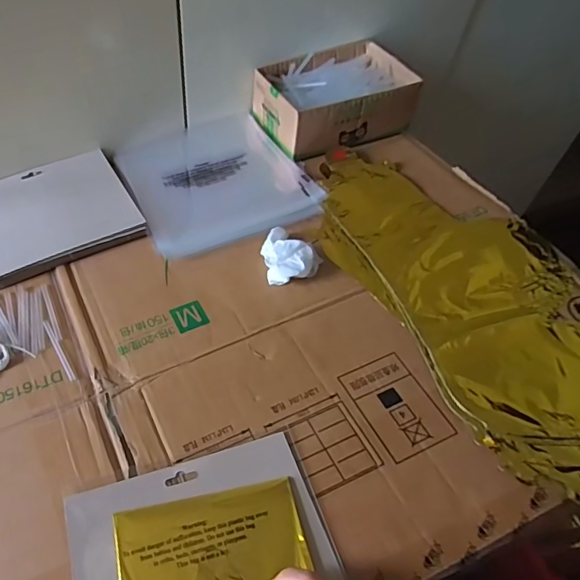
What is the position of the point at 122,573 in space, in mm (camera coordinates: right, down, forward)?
(-125, 212, 329)

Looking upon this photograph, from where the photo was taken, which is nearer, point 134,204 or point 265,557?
point 265,557

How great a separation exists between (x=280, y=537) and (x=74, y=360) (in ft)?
0.816

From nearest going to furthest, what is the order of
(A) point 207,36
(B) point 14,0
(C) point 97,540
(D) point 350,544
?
(C) point 97,540 → (D) point 350,544 → (B) point 14,0 → (A) point 207,36

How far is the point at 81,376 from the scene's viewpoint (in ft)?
1.413

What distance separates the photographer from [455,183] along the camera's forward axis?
67.8 centimetres

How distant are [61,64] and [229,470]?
576mm

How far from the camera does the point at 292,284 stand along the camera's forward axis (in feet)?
1.748

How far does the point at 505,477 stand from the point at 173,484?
280 mm

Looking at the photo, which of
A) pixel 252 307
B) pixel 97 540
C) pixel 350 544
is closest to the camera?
pixel 97 540

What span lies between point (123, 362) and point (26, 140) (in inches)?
16.48

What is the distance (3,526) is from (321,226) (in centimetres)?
45.1

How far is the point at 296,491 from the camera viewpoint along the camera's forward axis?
15.64 inches

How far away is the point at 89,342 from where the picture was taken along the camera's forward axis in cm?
45.6

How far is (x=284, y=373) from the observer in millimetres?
466

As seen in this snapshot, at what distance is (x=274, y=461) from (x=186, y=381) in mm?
109

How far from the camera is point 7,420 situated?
39.7 centimetres

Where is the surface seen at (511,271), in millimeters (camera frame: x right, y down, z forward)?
(234, -17, 591)

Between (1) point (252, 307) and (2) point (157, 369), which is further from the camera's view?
(1) point (252, 307)

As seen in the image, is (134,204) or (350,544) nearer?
(350,544)

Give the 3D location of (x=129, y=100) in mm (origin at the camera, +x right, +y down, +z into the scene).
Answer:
(-233, -270, 674)

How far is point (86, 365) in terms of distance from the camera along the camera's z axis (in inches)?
17.33

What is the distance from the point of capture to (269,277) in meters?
0.525
